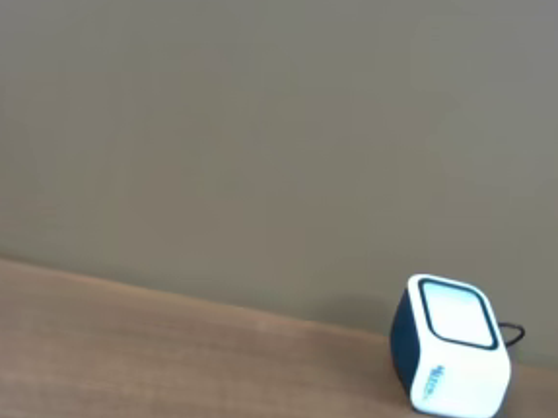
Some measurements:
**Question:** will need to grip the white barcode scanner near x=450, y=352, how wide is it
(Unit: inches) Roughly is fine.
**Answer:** Approximately 4 in.

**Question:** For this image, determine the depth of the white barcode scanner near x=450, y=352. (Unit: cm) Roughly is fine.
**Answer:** Estimated at 54 cm.

